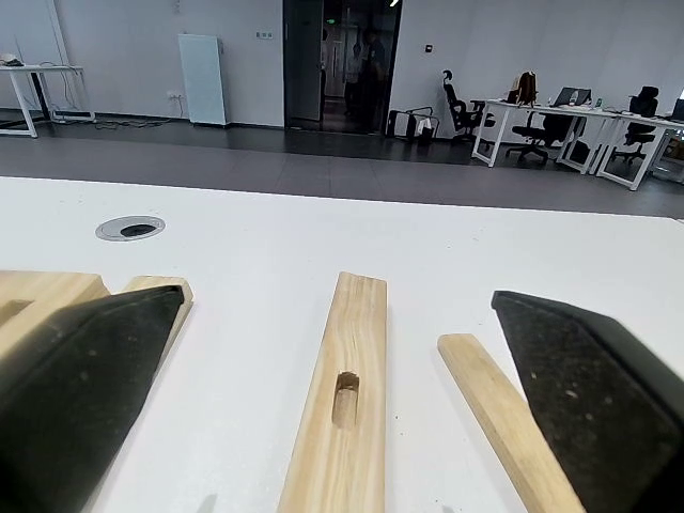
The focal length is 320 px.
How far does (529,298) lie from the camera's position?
3.28 inches

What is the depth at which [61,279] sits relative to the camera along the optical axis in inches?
7.89

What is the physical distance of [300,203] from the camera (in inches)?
17.12

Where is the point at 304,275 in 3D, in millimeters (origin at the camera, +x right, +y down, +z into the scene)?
(-31, 0, 279)

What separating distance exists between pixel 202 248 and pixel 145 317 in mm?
242

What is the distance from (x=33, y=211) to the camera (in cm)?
34.7

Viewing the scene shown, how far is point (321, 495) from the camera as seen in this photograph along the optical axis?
117 millimetres

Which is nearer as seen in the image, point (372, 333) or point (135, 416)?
point (135, 416)

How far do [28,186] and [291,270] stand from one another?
395 mm

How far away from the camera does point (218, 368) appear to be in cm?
18.4

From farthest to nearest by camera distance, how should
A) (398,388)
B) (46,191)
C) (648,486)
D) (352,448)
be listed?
(46,191), (398,388), (352,448), (648,486)

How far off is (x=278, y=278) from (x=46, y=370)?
0.221 m

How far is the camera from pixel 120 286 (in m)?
0.243

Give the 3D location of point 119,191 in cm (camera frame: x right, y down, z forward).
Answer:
(-28.3, -10.7, 41.7)

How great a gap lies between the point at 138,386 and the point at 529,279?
323mm

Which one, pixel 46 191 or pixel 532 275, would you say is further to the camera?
pixel 46 191

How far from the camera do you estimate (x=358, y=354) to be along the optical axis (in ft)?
0.561

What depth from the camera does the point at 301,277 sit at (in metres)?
0.277

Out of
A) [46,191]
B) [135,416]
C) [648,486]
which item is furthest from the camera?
[46,191]

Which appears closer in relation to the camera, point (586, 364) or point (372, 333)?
point (586, 364)

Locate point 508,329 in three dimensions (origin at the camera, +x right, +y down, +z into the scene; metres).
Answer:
(0.047, 0.015, 0.090)

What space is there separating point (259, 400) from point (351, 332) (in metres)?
0.060

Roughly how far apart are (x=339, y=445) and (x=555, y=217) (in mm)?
473
